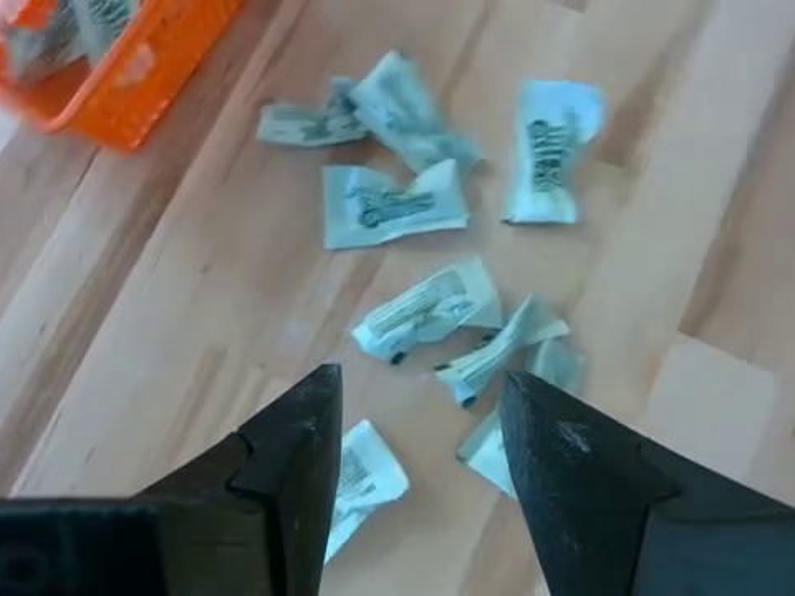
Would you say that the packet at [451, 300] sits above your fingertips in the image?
Yes.
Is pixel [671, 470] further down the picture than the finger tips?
Yes.
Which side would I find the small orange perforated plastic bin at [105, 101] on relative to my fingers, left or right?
Should be left.
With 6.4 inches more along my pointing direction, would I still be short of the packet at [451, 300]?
No
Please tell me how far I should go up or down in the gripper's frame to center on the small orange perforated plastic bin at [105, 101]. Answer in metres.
Shift 0.058 metres up.
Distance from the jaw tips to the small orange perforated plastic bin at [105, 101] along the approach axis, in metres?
Approx. 0.121 metres.
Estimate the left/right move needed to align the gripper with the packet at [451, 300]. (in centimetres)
Around 1.8 centimetres to the right.
